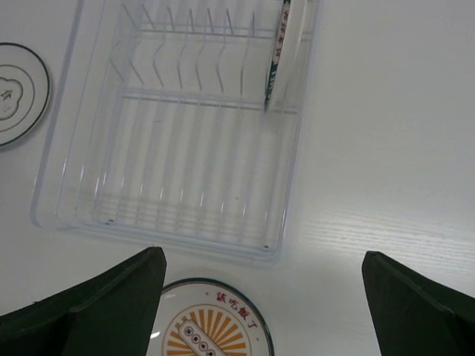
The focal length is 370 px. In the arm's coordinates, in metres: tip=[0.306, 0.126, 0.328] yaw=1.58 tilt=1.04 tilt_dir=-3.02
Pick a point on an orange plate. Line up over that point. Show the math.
Orange plate: pixel (203, 349)
Going straight down, the gripper lands at: (311, 265)
Error right in the picture ≈ -0.146 m
Error up in the picture ≈ -0.110 m
Picture right, in the arm's axes = (cos(yaw), sin(yaw)) = (cos(1.58), sin(1.58)) = (-0.009, 1.000)
Picture up, in the arm's axes = (-sin(yaw), cos(yaw)) = (-1.000, -0.009)
Move = error right * picture right + error up * picture up = -0.146 * (-0.009, 1.000) + (-0.110) * (-1.000, -0.009) = (0.111, -0.145) m
Goal = tip + move = (0.306, 0.126) + (0.111, -0.145) = (0.417, -0.019) m
Length of the move = sqrt(0.111^2 + (-0.145)^2) = 0.183 m
Already lined up (within 0.02 m)? 0.183 >= 0.02, so no
